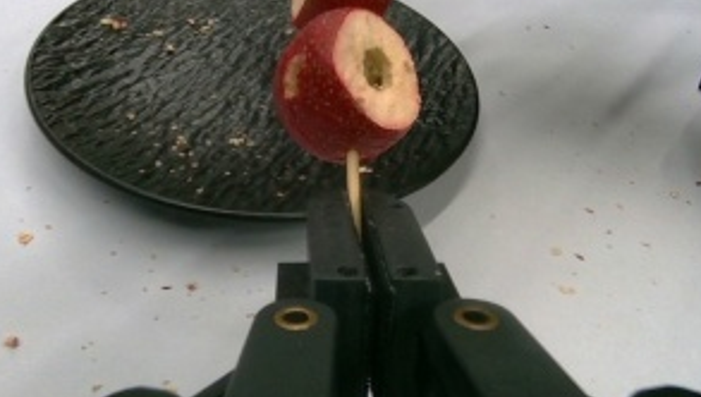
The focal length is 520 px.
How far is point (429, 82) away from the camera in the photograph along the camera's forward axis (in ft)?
0.86

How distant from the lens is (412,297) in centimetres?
7.6

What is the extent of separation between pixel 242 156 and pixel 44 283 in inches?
3.47

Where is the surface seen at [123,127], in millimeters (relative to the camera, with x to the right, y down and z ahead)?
(-94, -29, 208)

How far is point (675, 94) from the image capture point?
13.04 inches

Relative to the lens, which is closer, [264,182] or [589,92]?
[264,182]

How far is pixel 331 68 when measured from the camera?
0.08 meters

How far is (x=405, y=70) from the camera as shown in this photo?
9.0 centimetres

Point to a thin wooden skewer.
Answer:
(352, 182)

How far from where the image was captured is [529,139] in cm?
27.4

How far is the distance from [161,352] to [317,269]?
10.4 centimetres

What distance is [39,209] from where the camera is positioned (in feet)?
0.62

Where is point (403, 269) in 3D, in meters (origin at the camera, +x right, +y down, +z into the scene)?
(0.008, 0.011, 0.079)

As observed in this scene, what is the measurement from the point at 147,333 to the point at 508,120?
0.687 ft

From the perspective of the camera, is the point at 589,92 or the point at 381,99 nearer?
the point at 381,99

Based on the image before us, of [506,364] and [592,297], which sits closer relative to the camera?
[506,364]

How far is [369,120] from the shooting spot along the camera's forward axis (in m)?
0.09

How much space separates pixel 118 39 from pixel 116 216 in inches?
4.19
